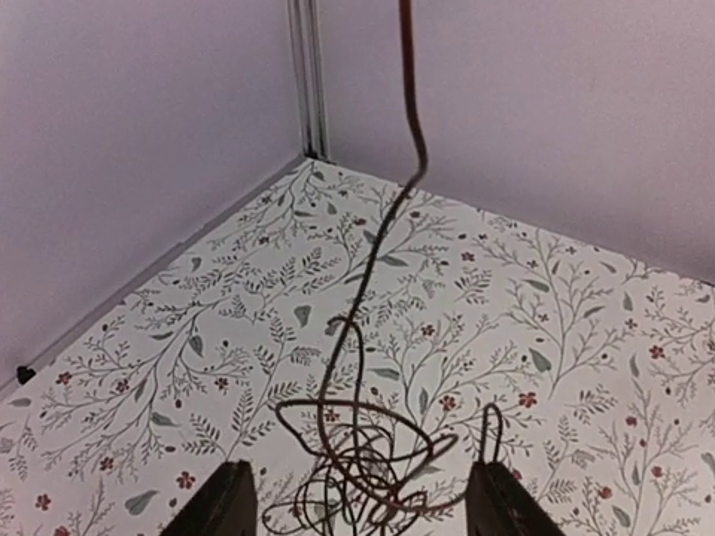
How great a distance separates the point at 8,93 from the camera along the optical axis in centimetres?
38.8

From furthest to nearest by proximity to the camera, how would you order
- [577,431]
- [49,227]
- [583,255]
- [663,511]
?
[583,255]
[49,227]
[577,431]
[663,511]

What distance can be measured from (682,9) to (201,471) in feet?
2.217

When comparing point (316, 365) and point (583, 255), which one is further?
point (583, 255)

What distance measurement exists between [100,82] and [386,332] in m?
0.409

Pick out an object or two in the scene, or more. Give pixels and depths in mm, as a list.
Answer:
- corner post (303, 27): 702 mm

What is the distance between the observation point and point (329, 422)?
44.3 centimetres

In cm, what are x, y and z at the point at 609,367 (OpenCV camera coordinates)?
(25.5, 10.4, 46.6)

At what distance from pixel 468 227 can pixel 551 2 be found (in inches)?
11.95

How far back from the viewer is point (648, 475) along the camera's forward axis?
1.223 ft

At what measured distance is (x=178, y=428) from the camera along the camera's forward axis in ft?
1.436

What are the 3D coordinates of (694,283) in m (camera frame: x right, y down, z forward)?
(0.422, 0.027, 0.541)

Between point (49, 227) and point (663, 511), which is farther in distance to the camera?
point (49, 227)

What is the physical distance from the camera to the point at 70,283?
53.3cm

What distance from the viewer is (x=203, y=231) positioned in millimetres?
680

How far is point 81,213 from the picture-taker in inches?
20.30

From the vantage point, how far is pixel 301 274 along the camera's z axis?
0.592 meters

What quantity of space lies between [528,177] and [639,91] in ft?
0.666
